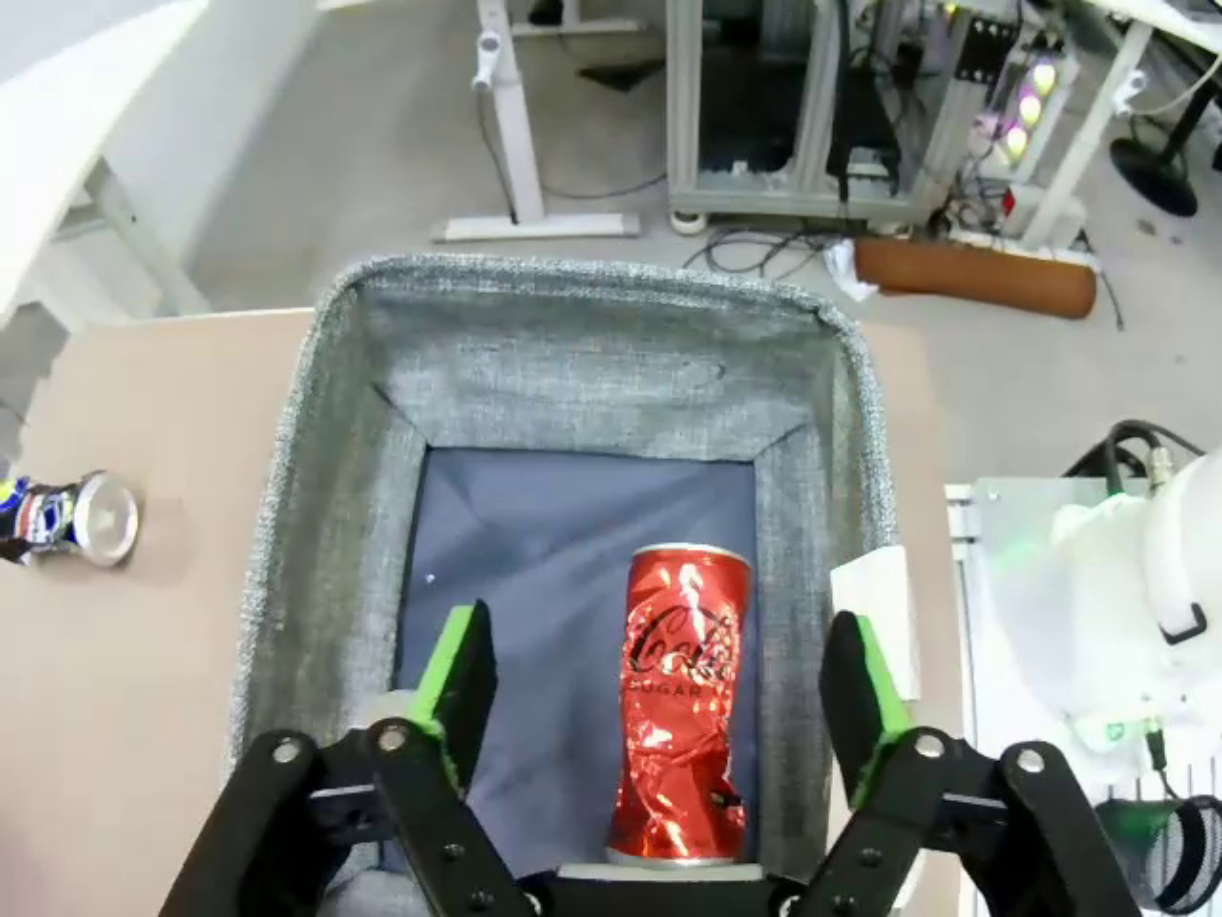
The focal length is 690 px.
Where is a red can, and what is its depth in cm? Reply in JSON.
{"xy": [682, 734], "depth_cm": 24.0}
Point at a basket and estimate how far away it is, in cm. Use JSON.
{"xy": [575, 352], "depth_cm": 31.3}
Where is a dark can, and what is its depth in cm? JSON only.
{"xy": [67, 522], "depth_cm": 29.9}
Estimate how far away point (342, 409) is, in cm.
27.6
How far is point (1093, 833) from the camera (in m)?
0.070
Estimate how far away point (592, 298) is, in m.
0.280
